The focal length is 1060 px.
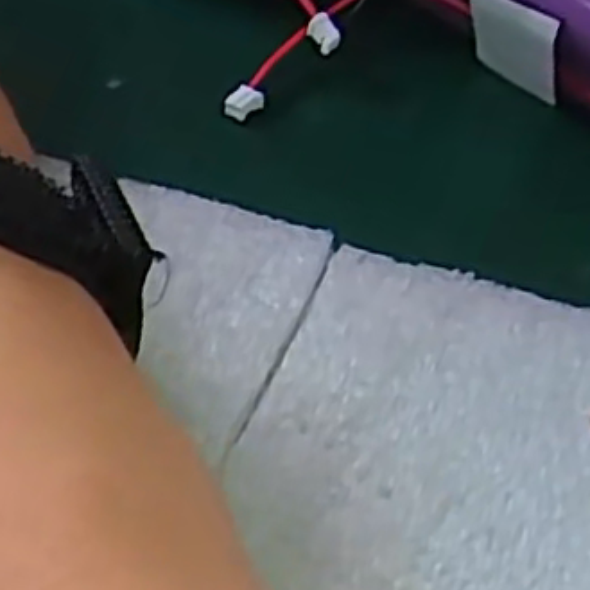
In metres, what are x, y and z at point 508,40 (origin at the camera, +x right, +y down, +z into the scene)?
(0.044, -0.053, 0.219)

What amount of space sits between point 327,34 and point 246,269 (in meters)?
0.062

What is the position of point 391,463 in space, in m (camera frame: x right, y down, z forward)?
(0.015, 0.027, 0.170)

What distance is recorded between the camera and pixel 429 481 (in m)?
0.169

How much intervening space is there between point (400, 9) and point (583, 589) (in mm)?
134

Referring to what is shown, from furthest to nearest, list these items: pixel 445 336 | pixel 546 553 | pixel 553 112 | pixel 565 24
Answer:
1. pixel 553 112
2. pixel 565 24
3. pixel 445 336
4. pixel 546 553

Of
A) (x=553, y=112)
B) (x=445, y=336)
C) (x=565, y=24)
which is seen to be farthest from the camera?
(x=553, y=112)

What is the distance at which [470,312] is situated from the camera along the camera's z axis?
0.188 meters

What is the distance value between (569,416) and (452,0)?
3.88 inches

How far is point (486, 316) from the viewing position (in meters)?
0.188

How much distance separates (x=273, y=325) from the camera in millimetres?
184

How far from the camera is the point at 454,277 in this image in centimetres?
19.2

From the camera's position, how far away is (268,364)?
181 millimetres

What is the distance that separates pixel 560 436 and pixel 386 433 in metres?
0.028

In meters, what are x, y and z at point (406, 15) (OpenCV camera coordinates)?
(0.025, -0.063, 0.237)

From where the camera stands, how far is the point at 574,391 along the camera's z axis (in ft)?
0.587

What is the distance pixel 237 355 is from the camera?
0.181m

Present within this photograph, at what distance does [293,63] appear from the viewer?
0.760ft

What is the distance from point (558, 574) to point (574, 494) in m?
0.014

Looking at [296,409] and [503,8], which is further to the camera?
[503,8]

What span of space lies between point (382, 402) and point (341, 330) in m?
0.015

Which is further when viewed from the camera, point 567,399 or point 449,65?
point 449,65

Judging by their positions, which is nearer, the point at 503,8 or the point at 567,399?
the point at 567,399
